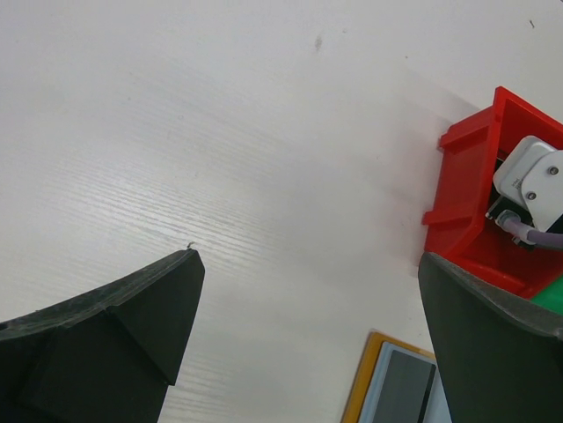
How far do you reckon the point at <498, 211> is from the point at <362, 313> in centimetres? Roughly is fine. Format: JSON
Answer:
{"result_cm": 15}
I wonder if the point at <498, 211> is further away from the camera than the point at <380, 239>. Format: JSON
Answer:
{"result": false}
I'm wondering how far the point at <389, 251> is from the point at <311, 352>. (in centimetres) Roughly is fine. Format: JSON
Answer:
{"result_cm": 12}
